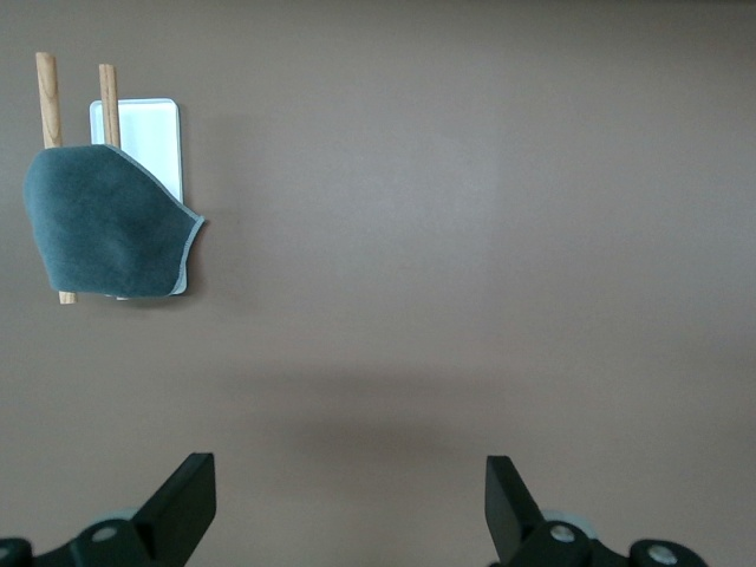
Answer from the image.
### Should the end effector go left or right so it's aligned with the towel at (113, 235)? Tell me briefly.
Looks like left.

### From the tips of the fingers, how far forward along the approach axis is the towel? No need to be exact. Tell me briefly.
Roughly 30 centimetres ahead of the tips.

### How far should the fingers shift up or down, in the wrist frame, to be in line with the towel? No need to be exact. Answer in a sentence.
Nudge it 9 centimetres up.

